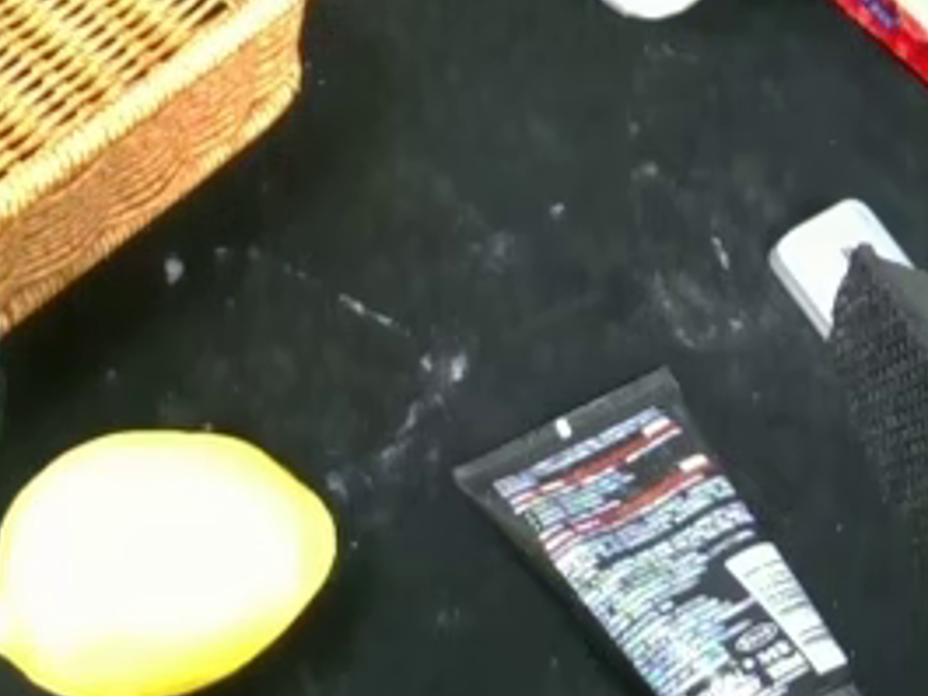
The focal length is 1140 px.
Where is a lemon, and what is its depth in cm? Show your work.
Pixel: (162, 540)
Edges: (60, 695), (239, 441)
Apparent span = sqrt((239 - 60)^2 + (695 - 441)^2) = 311 px
Real span ≈ 7.2 cm
Distance = focal length * real span / apparent span = 1140 * 7.2 / 311 = 26.4 cm
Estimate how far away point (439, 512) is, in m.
0.328
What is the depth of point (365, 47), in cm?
38.2
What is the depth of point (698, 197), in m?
0.378
